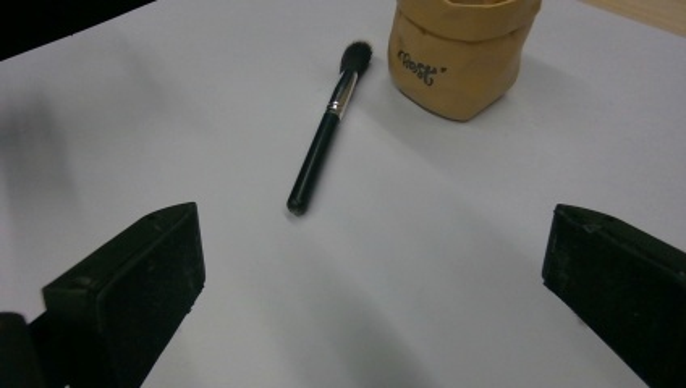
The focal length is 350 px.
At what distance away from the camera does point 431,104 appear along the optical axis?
0.224 m

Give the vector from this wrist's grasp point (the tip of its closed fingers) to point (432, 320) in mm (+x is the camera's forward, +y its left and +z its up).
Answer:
(46, -32, -51)

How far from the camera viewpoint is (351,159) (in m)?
0.220

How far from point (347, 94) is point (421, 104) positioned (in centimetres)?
5.1

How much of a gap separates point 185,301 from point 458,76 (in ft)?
0.596

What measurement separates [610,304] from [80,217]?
0.866ft

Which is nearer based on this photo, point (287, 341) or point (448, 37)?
point (287, 341)

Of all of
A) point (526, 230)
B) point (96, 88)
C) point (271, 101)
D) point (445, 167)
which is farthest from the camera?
point (96, 88)

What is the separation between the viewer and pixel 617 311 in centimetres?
7.1

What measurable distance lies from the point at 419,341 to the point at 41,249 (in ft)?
0.727

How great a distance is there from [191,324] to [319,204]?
0.089 m

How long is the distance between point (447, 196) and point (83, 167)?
24.5 cm

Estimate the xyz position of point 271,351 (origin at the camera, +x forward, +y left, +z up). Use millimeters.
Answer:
(159, 32, -72)

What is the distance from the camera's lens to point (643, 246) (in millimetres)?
67

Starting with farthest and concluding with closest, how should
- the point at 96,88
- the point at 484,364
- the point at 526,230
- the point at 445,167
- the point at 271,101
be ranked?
1. the point at 96,88
2. the point at 271,101
3. the point at 445,167
4. the point at 526,230
5. the point at 484,364

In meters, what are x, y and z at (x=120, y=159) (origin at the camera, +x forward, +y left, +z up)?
(0.244, 0.155, 0.024)

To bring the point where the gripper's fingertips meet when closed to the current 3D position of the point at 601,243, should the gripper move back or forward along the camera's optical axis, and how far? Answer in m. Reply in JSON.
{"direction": "back", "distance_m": 0.040}

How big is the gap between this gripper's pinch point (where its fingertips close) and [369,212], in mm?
84

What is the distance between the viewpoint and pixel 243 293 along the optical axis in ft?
0.580

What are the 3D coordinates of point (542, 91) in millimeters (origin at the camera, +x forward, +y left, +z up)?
(234, -134, 68)

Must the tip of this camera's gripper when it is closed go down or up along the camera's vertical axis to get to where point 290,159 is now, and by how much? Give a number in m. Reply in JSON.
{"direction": "up", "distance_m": 0.028}

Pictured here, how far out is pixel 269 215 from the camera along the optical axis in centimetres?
20.2

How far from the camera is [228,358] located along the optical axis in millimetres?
160

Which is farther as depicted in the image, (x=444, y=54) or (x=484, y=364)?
(x=444, y=54)

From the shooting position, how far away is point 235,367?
0.515 feet

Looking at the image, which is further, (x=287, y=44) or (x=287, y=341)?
(x=287, y=44)

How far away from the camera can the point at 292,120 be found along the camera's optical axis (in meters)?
0.247
